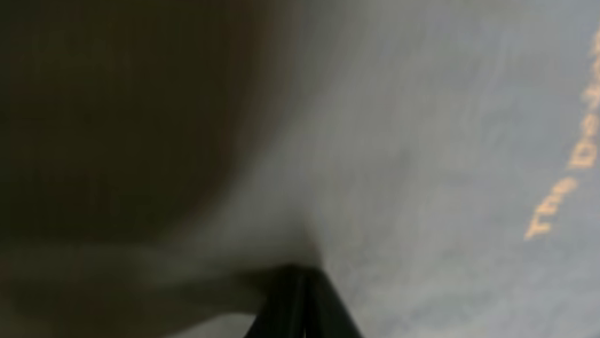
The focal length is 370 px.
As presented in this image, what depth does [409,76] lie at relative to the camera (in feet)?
0.285

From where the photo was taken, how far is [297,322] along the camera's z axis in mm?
73

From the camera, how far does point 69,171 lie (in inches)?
3.00

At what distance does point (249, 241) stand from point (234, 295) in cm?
1.5

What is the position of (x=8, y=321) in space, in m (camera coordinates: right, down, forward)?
(-0.066, 0.035, 0.086)

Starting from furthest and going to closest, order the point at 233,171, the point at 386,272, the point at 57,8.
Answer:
the point at 386,272, the point at 233,171, the point at 57,8

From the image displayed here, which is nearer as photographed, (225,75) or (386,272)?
(225,75)

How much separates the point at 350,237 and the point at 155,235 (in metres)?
0.049

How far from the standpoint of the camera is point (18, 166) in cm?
7.3

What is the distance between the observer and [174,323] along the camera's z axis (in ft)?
0.314

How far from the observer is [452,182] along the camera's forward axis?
103 mm

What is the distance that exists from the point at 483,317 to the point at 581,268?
41 mm

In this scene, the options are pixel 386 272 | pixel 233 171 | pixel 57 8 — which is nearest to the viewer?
pixel 57 8

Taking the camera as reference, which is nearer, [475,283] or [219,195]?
[219,195]

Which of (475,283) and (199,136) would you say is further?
(475,283)

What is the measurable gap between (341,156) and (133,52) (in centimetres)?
5.1

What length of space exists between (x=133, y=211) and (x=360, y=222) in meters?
0.056

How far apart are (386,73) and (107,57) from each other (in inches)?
2.31

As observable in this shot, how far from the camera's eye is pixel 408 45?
0.275 feet

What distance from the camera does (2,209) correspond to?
7.5 cm

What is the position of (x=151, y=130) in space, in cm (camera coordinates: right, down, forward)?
(-3.1, -0.8, 7.8)

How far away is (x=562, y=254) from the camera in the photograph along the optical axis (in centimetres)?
12.8

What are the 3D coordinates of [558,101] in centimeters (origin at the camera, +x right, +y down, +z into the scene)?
(7.2, -1.9, 10.2)
